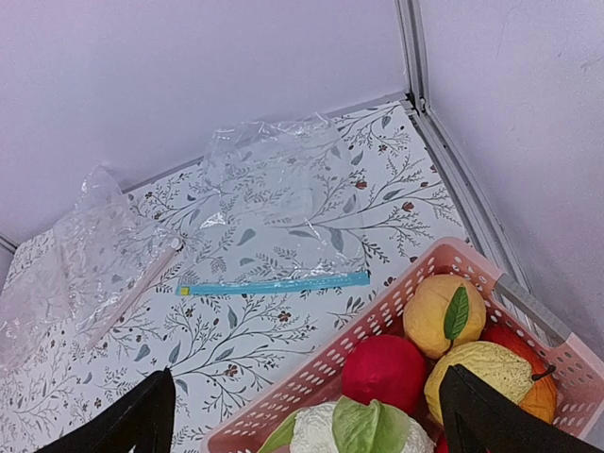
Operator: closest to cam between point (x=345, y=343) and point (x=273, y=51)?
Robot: point (x=345, y=343)
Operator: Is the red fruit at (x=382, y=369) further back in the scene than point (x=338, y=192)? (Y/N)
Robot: N
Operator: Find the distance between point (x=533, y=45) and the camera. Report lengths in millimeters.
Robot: 183 millimeters
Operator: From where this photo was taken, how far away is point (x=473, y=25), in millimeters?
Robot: 265 millimeters
